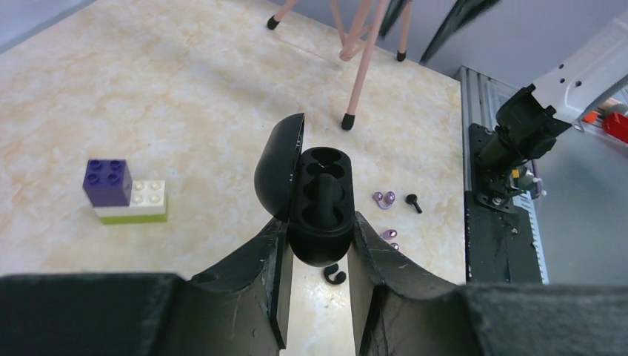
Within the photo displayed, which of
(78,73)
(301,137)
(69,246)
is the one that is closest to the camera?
(301,137)

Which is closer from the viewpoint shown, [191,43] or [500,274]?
[500,274]

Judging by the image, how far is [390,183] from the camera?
1.622ft

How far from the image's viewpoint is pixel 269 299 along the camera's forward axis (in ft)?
0.25

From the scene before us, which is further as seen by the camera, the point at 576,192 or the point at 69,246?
the point at 576,192

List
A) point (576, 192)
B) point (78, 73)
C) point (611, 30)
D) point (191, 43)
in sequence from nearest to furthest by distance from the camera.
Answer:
point (611, 30) → point (78, 73) → point (191, 43) → point (576, 192)

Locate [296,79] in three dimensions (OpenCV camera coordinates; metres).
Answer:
(-0.041, -0.177, 0.577)

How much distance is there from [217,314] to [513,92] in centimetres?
89.3

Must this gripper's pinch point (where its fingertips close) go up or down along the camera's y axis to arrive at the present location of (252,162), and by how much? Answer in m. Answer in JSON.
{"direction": "up", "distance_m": 0.041}

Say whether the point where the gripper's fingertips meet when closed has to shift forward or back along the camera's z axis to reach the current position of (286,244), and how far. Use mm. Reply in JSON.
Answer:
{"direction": "back", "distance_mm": 41}

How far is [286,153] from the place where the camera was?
0.12 m

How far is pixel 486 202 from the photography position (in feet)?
1.69

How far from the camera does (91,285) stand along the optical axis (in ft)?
0.11

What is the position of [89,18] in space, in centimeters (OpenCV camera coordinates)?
(-38.0, -26.5, 52.4)

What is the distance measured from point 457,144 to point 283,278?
1.878ft

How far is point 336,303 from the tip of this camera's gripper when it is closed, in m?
0.25

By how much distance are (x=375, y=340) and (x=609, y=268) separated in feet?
2.11

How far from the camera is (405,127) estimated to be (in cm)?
58.2

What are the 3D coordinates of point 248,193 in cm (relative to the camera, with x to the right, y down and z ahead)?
(-9.2, 2.0, 41.7)

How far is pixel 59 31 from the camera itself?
489 mm

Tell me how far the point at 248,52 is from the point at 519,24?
578 mm

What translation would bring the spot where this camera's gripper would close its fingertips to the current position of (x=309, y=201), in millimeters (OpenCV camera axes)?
(-3, -11, -33)

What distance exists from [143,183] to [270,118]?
0.726 feet

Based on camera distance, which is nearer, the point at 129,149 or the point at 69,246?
the point at 69,246

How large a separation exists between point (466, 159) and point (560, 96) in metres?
0.18

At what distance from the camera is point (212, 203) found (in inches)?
15.54

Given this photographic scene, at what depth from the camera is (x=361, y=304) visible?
0.09 metres
